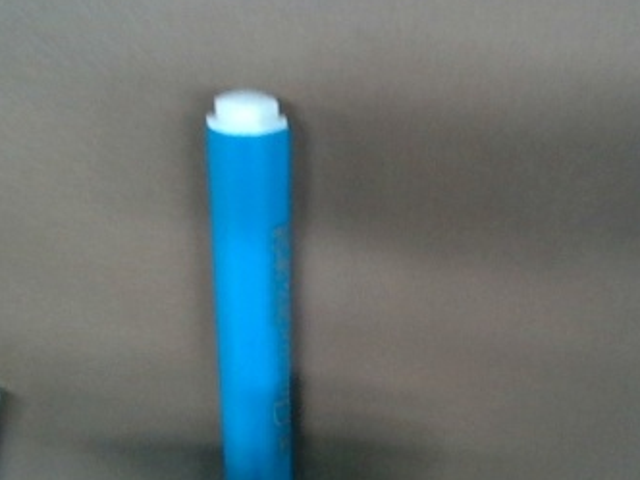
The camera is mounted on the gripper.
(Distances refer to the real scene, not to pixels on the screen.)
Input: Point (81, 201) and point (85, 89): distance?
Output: From point (81, 201) to point (85, 89) it is 2.3cm.
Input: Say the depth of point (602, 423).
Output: The scene depth at point (602, 423) is 16.8cm.
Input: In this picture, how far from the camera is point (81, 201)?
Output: Along the camera's viewing axis, point (81, 201) is 15.7cm out.
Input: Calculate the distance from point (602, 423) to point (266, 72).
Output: Straight-line distance, point (602, 423) to point (266, 72): 10.9cm.
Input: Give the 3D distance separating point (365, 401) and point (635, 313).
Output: The real-world distance between point (365, 401) and point (635, 313) is approximately 6.3cm.
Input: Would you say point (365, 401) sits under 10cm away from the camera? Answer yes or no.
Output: no
